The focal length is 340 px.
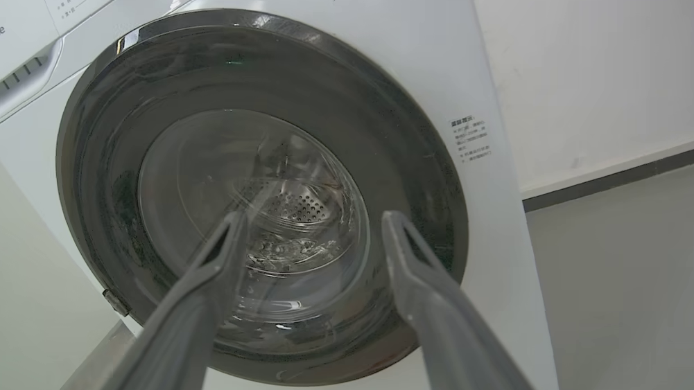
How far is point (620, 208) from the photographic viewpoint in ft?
3.002

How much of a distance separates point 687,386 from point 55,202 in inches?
37.51

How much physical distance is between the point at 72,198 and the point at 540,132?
1036mm

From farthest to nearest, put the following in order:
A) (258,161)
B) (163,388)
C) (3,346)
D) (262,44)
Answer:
1. (3,346)
2. (258,161)
3. (262,44)
4. (163,388)

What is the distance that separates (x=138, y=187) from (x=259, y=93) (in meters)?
0.221

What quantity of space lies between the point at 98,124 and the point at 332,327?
0.379 metres

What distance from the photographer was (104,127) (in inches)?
14.20

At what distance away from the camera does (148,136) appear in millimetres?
373

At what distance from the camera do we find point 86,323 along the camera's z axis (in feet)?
3.793

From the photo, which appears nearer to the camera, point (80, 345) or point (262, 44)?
point (262, 44)

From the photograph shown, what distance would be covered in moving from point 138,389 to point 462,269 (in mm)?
344

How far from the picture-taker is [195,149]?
41.0cm

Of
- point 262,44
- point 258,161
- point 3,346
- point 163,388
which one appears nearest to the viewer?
point 163,388

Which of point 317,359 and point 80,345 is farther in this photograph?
point 80,345

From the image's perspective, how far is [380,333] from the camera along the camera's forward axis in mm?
433

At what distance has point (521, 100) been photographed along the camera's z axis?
0.927 m

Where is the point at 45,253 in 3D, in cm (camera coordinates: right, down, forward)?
(-106.8, 20.9, 108.9)

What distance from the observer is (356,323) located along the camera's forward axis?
0.443 meters

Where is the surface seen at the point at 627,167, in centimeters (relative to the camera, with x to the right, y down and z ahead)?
(74.3, -7.1, 97.2)

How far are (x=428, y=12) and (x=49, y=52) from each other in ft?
1.431

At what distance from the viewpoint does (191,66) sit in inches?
12.64

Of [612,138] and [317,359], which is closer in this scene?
[317,359]

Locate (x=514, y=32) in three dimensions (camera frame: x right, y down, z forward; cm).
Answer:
(39.7, -38.7, 86.1)
